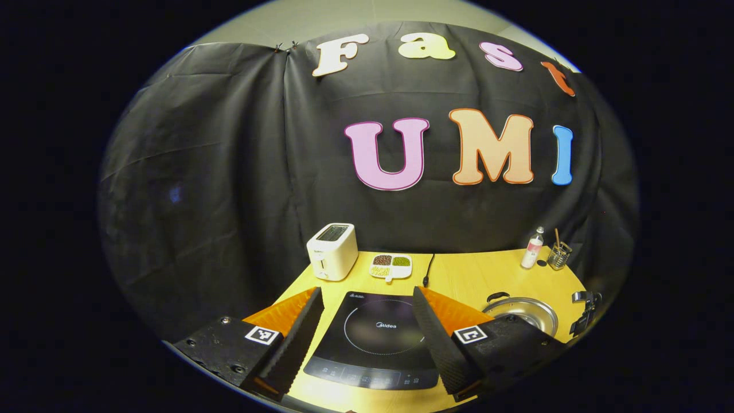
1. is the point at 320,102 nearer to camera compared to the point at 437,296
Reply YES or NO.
NO
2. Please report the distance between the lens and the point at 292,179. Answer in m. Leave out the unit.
0.751
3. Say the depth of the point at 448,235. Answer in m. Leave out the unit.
0.674
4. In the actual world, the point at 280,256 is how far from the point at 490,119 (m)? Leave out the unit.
1.077
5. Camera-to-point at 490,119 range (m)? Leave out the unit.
0.468
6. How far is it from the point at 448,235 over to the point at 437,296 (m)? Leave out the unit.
0.615
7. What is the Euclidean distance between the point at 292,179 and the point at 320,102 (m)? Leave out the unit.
0.397
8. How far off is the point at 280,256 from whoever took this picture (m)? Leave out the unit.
0.753
